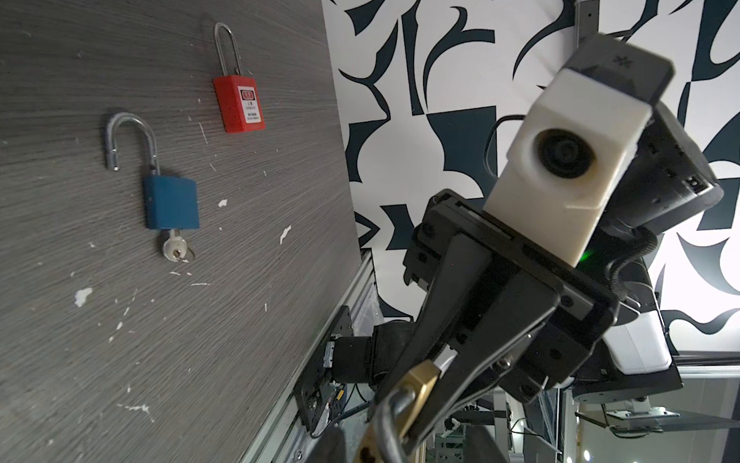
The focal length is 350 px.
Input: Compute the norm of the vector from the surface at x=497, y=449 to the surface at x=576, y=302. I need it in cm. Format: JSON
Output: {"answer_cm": 10.1}
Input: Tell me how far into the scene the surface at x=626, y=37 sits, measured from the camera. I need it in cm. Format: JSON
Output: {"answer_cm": 57.8}
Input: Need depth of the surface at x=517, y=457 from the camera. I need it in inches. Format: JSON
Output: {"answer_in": 31.2}
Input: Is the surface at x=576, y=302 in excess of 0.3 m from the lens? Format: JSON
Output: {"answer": false}
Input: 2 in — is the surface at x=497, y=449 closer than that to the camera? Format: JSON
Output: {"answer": false}
